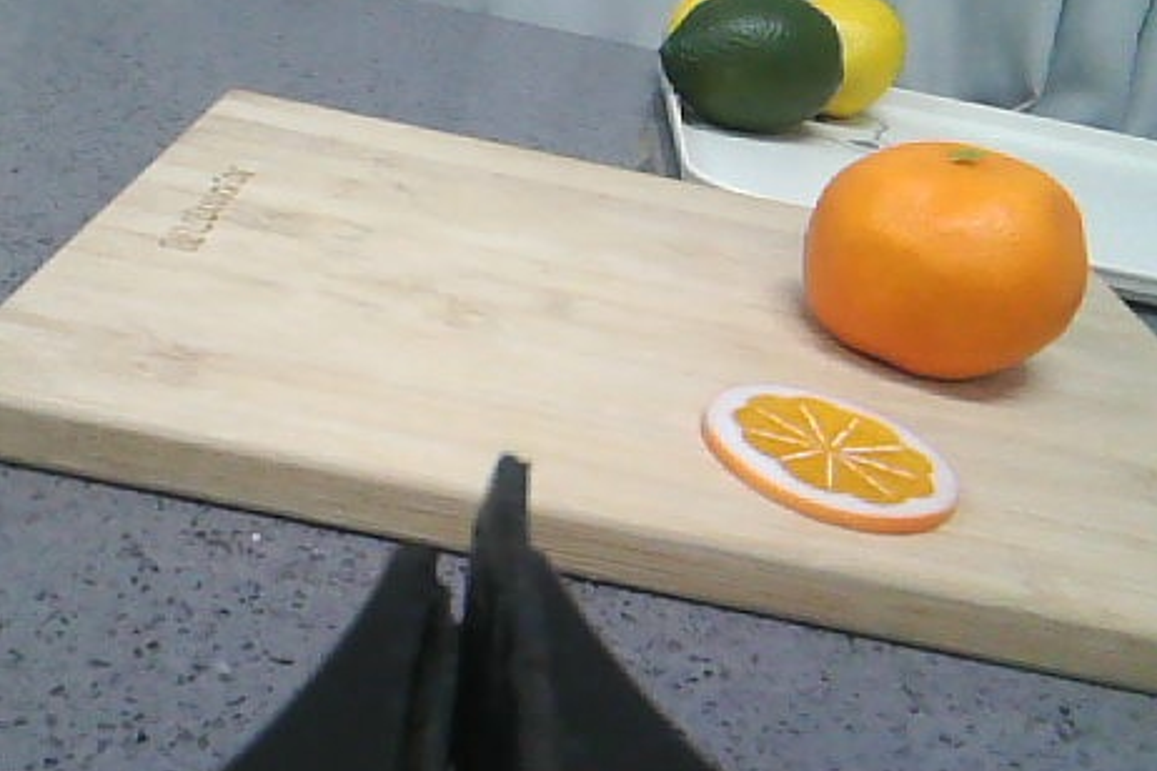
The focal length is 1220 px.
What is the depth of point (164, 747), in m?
0.196
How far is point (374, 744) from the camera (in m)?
0.082
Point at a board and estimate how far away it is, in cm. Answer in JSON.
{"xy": [331, 311], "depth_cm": 30.9}
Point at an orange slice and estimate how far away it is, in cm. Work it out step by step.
Location: (815, 451)
Edges: (703, 418), (955, 501)
Size in pixels = √((955 - 703)² + (501 - 418)²) = 265 px
Physical size ≈ 5.7 cm
Distance from the camera = focal length · physical size / size in pixels = 1220 · 5.7 / 265 = 26.2 cm
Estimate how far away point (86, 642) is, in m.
0.213
